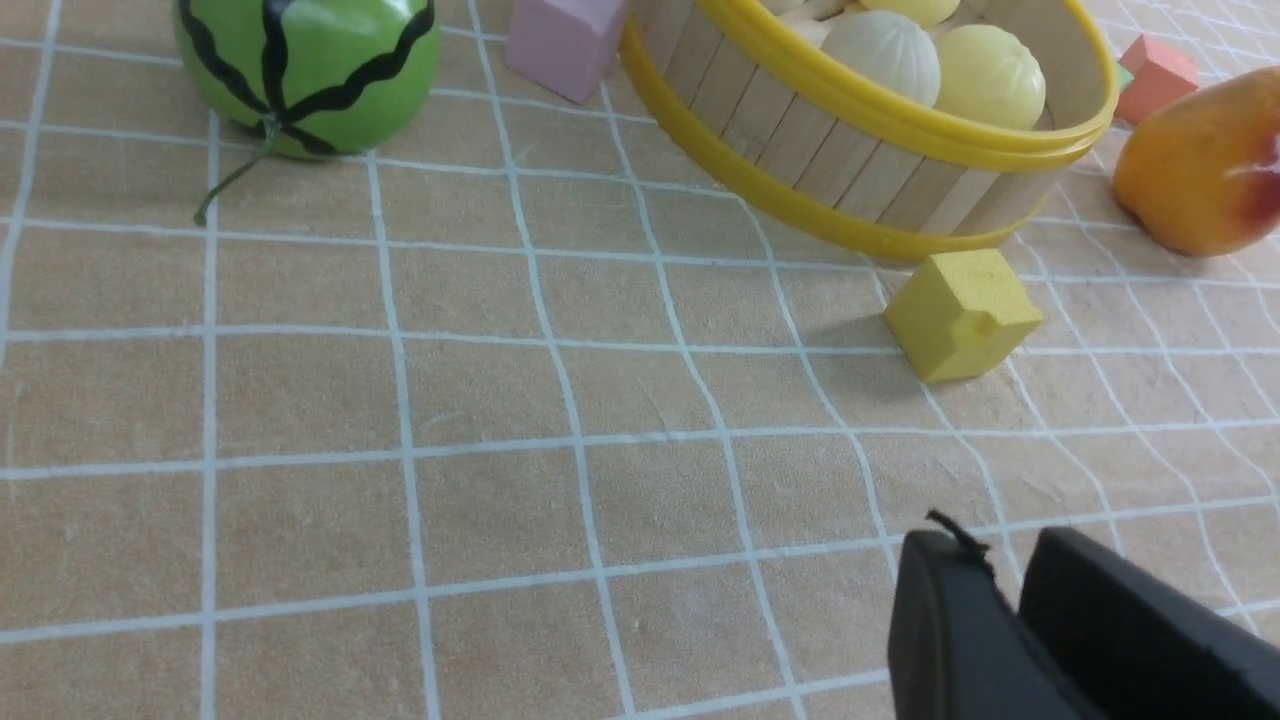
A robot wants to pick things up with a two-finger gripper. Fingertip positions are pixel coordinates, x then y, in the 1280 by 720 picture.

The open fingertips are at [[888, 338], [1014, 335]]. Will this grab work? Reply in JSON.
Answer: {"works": true}

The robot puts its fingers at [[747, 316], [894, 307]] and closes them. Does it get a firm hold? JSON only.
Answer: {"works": false, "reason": "finger_hits_object"}

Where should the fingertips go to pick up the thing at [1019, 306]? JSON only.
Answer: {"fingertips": [[872, 290], [1023, 368]]}

